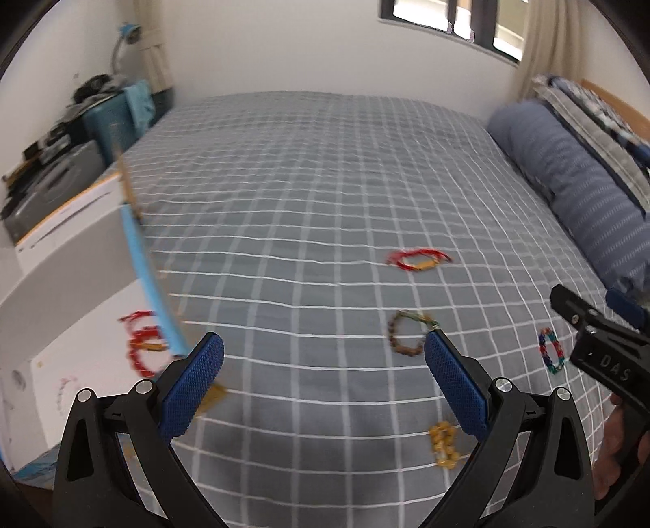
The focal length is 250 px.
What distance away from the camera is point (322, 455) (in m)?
0.185

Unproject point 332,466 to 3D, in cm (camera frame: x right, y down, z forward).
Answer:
(0.8, 18.5, 17.7)

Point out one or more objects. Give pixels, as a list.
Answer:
- red cord bracelet [418,260]
- multicoloured bead bracelet [550,355]
- brown bead bracelet [408,337]
- white box [73,264]
- red bead bracelet [140,345]

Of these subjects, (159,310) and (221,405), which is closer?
(159,310)

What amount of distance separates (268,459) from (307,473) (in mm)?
39

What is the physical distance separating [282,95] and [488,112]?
38.96 inches

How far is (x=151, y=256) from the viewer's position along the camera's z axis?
33.2 cm

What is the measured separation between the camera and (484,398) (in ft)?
0.197

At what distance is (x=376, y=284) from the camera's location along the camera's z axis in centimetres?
31.7

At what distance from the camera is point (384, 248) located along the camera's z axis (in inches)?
14.47

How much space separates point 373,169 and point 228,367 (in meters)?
0.508

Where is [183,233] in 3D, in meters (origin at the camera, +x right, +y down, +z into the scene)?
(-0.237, -0.057, 0.374)

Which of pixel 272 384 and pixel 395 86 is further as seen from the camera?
pixel 395 86

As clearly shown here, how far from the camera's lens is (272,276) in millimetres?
319

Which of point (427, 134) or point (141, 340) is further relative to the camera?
point (427, 134)

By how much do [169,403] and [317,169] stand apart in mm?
547

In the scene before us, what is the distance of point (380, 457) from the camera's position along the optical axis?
0.183m

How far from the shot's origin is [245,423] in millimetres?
202
